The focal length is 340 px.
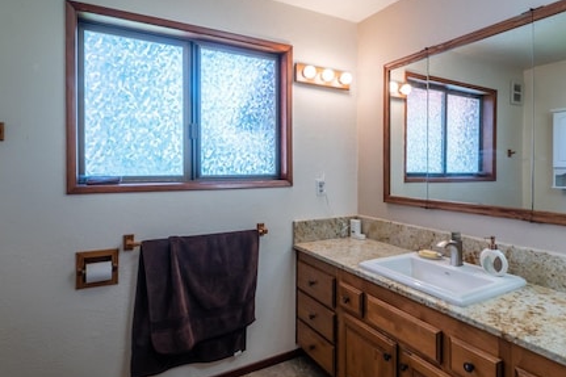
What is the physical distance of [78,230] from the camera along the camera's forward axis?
180 cm

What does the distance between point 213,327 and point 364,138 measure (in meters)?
1.66

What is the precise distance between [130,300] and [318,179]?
1404 mm

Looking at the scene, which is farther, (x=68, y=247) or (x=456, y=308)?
(x=68, y=247)

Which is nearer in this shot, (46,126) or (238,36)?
(46,126)

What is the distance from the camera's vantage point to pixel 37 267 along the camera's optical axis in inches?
68.0

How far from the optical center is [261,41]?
219 cm

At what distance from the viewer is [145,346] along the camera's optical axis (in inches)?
76.8

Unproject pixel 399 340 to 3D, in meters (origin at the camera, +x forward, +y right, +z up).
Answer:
(1.57, 0.54, -0.69)

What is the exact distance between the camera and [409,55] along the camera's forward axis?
6.92 ft

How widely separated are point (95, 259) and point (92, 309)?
269 mm

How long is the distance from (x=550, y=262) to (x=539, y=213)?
216mm

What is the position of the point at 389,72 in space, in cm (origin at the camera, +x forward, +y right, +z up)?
(227, 75, 81)

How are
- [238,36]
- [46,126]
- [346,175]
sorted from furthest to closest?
[346,175] → [238,36] → [46,126]

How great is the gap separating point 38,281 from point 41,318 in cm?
18

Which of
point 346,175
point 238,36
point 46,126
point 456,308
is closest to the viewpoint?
point 456,308

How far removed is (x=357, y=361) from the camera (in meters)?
1.84

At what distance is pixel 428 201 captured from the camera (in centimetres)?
206

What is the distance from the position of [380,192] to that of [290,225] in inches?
27.1

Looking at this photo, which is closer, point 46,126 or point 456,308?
point 456,308

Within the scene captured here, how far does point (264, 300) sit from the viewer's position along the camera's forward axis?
2.32 m

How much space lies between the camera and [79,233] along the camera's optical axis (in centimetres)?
180

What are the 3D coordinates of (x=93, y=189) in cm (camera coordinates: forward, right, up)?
(181, -99, 0)
